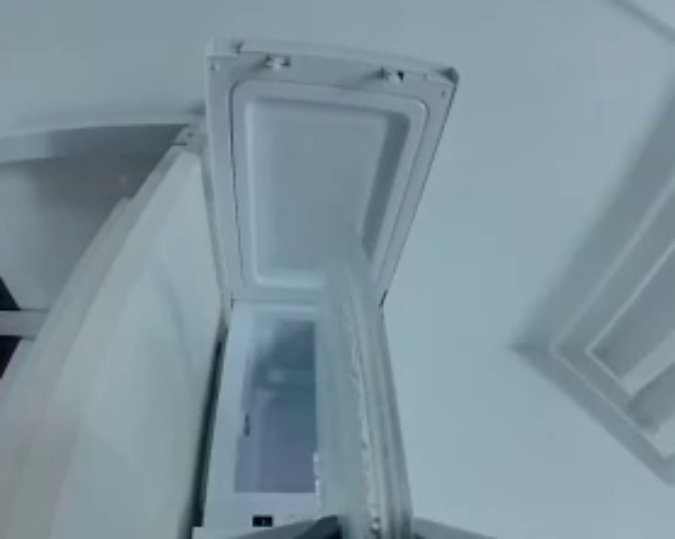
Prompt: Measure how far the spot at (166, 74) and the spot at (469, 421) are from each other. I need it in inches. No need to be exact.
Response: Looks like 38 inches.

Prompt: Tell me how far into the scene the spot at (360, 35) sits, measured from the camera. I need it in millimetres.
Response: 536 millimetres or so.

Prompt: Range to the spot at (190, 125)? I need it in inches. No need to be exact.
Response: Approximately 22 inches.

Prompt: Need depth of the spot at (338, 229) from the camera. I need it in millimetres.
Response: Approximately 472 millimetres.

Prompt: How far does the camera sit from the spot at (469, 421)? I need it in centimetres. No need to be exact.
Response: It's roughly 83 centimetres from the lens.

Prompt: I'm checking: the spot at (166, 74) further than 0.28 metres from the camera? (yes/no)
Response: Yes

